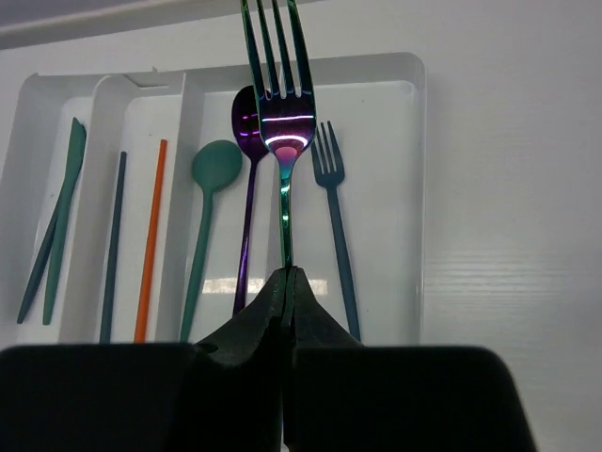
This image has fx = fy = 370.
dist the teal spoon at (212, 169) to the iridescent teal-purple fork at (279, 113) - 16 centimetres
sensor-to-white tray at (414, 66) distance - 26 centimetres
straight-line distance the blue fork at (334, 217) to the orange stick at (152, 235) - 15 centimetres
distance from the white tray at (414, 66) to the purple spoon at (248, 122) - 13 centimetres
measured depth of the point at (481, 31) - 27 centimetres
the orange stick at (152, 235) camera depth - 31 centimetres
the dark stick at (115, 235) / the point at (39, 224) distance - 9 centimetres
